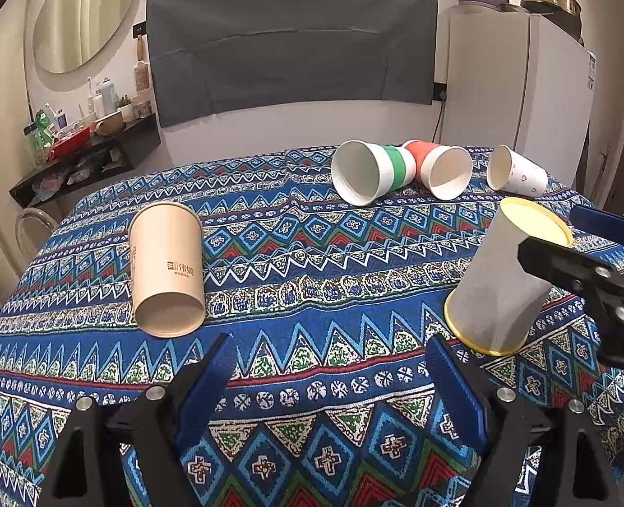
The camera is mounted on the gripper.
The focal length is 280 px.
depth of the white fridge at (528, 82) about 22.1 inches
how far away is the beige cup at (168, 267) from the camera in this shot about 6.4 inches
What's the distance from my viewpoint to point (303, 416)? about 5.3 inches
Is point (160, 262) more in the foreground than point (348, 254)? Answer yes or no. yes
